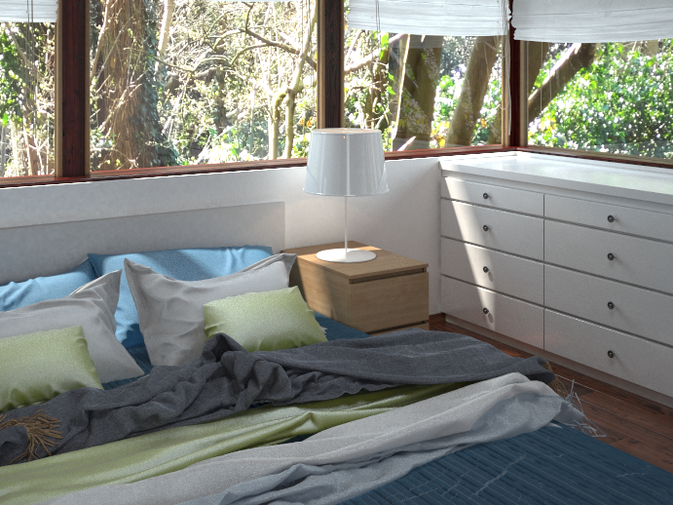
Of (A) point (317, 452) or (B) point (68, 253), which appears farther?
(B) point (68, 253)

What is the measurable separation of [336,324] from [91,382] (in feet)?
3.92

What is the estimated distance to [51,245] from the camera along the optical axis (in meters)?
3.57

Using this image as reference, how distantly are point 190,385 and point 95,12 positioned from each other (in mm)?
1841

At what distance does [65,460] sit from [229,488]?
0.48 meters

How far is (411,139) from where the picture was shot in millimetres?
4746

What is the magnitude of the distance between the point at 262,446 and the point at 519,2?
334cm

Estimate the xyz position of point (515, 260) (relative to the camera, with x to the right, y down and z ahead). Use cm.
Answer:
(88, 3, 432)

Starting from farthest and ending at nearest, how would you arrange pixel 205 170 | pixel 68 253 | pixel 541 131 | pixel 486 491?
pixel 541 131 > pixel 205 170 > pixel 68 253 > pixel 486 491

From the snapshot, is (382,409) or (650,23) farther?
(650,23)

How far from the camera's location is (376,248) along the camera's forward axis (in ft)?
14.0

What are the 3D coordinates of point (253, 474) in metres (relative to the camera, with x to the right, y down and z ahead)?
(-0.21, 0.54, 2.30)

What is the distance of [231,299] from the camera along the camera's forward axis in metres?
3.35

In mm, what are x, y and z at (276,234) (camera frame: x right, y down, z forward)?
(-291, -88, 4161)

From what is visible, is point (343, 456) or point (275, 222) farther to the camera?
point (275, 222)

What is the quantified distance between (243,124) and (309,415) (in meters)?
1.90

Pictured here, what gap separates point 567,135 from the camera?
15.9ft

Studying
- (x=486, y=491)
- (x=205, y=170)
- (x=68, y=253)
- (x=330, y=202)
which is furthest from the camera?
(x=330, y=202)

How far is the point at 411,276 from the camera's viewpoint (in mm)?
3893

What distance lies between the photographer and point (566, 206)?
157 inches

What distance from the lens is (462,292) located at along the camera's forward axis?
185 inches

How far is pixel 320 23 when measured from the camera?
168 inches

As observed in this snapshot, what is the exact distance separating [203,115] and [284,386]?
175 centimetres
